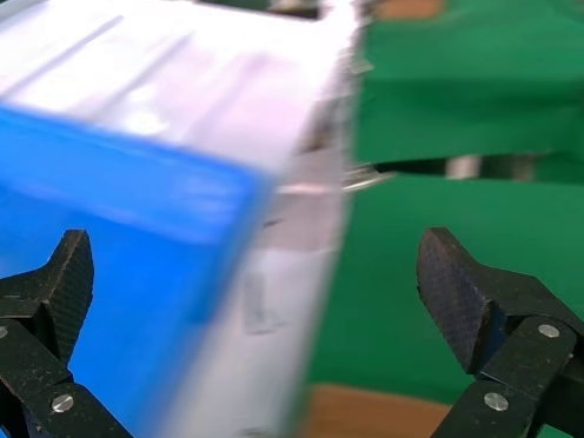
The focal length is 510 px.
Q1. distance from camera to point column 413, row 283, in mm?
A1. Approx. 720 mm

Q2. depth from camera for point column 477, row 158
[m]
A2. Approx. 1.334 m

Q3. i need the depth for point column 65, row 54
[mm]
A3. Approx. 582 mm

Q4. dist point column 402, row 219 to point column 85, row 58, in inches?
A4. Approx. 20.4 in

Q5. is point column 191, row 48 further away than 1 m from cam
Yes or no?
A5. No

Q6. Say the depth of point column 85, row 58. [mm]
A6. Approx. 582 mm

